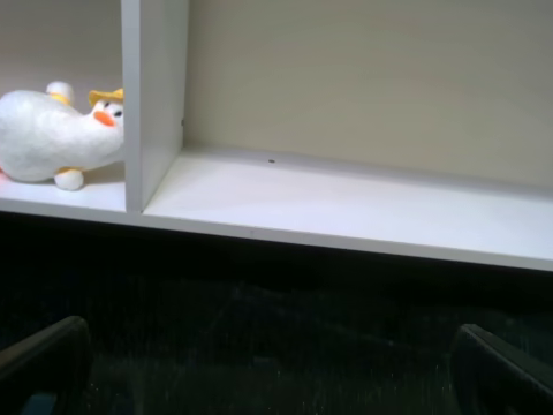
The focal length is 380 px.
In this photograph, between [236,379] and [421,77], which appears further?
[421,77]

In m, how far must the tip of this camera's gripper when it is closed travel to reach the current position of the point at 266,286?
0.28

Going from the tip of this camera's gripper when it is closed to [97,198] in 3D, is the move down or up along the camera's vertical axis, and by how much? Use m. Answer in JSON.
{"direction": "up", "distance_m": 0.038}

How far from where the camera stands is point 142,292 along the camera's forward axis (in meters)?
0.35

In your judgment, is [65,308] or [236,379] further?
[65,308]

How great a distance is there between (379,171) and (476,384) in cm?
40.1

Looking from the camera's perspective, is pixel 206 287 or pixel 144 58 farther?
pixel 206 287

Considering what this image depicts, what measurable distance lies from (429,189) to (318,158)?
0.445 ft

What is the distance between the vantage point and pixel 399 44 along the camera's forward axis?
42.5 centimetres

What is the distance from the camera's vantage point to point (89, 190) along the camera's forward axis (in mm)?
312

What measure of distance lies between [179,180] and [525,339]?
0.36m

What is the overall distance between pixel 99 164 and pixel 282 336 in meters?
0.21

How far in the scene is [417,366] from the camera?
31.1cm

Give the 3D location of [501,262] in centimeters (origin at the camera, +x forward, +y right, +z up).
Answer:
(33.3, 19.8, -4.8)

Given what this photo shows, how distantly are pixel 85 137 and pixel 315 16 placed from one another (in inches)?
10.63

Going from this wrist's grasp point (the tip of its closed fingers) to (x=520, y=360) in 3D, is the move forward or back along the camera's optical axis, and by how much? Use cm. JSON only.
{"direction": "back", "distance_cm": 2.4}

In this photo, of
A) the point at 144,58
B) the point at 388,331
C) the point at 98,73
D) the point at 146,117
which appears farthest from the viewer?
the point at 98,73

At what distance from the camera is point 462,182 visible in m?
0.47

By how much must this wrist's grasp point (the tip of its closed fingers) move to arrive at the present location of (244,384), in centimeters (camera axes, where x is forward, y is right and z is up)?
(17.6, -2.2, -9.8)

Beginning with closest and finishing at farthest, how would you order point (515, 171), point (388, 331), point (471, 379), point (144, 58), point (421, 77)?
point (471, 379), point (144, 58), point (388, 331), point (421, 77), point (515, 171)

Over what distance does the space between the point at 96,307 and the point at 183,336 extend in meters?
0.08

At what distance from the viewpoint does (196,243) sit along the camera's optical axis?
0.43 metres

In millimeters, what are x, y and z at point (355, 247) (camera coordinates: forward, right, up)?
(313, 65, -33)

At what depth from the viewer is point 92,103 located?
1.039 feet

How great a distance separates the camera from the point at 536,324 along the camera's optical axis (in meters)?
0.38

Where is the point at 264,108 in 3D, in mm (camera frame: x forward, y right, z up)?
(453, -14, 118)

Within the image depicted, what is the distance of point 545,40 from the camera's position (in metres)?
0.43
